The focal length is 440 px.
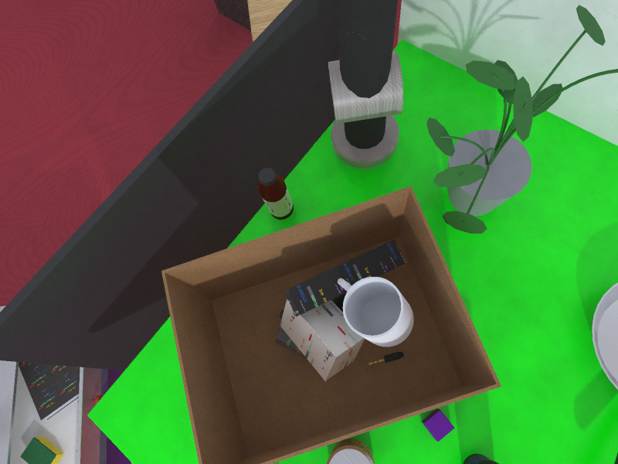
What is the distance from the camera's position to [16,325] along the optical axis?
0.78 meters

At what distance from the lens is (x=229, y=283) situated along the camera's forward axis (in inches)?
31.69

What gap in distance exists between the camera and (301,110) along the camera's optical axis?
1.19m

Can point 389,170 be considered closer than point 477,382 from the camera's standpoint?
No

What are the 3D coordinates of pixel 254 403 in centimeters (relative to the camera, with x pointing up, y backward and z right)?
(-30.9, -79.1, -9.8)

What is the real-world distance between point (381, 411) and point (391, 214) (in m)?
0.34

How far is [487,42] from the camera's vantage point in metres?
0.88

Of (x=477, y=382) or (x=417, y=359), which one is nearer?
(x=477, y=382)

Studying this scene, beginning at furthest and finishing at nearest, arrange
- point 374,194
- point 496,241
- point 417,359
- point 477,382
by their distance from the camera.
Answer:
point 374,194, point 496,241, point 417,359, point 477,382

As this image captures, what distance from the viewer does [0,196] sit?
7.004 feet

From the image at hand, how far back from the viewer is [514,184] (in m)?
0.74

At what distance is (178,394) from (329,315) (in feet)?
1.12

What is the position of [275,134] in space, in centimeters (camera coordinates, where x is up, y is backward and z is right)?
(25.6, -114.7, -8.8)

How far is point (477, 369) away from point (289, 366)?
0.33 metres

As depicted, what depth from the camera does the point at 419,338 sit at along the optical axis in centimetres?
79.5

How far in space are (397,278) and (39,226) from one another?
1.88 metres

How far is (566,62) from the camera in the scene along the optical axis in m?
0.80

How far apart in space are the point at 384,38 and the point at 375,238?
1.171ft

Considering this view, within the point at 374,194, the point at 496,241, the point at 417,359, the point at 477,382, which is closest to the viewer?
the point at 477,382

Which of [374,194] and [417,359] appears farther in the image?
[374,194]

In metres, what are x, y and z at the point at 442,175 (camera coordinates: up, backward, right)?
(0.079, -0.612, 0.186)

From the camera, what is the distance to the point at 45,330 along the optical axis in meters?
0.85

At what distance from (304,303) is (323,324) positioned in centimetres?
5.0
